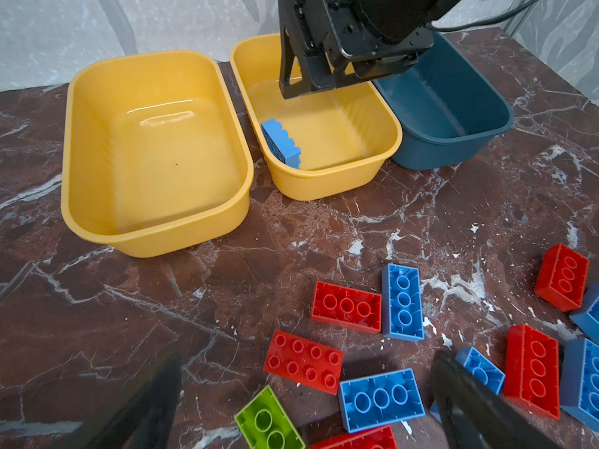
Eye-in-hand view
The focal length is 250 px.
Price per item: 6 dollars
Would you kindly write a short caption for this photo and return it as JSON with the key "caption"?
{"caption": "Colorful toy bricks and plastic bins on a marbled surface"}
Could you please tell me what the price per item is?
The price per item is 6 dollars.
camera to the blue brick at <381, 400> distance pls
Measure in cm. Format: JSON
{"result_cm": 20.8}
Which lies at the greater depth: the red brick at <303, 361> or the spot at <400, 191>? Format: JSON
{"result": "spot at <400, 191>"}
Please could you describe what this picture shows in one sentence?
The picture shows red, blue and green toy bricks scattered on a dark brown marbled surface, with two yellow bins, a dark teal bin and a black robotic part near the top.
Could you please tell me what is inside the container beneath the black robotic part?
A blue toy brick is inside the yellow container beneath the black robotic part.
